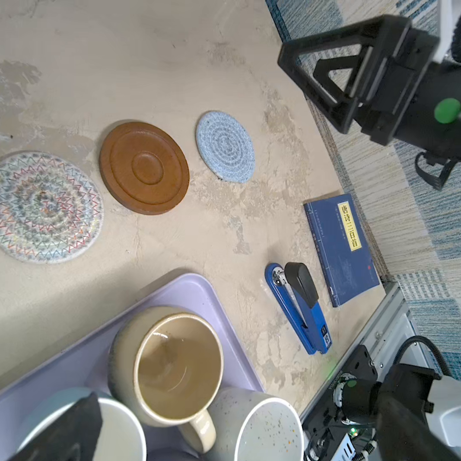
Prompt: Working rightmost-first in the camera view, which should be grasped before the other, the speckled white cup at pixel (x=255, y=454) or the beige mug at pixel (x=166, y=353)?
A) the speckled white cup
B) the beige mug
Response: A

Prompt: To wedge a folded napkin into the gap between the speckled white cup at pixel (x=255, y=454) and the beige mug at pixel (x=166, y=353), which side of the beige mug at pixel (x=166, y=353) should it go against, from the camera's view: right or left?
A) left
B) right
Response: B

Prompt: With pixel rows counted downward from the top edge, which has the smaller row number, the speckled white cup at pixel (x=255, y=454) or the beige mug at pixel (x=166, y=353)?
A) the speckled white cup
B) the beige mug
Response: B

